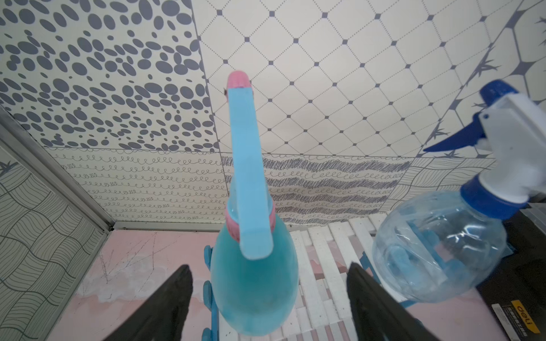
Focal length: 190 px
Query: Give me the side offset to the light blue bottle at (x=440, y=242), measured from the fingertips. In centimetres, please. Reply in plain English.
Result: My estimate is 14.6 centimetres to the right.
Query: Tool tip moves 3 centimetres along its heading. Still short of the light blue bottle at (x=440, y=242) afterwards? True or false?
Result: true
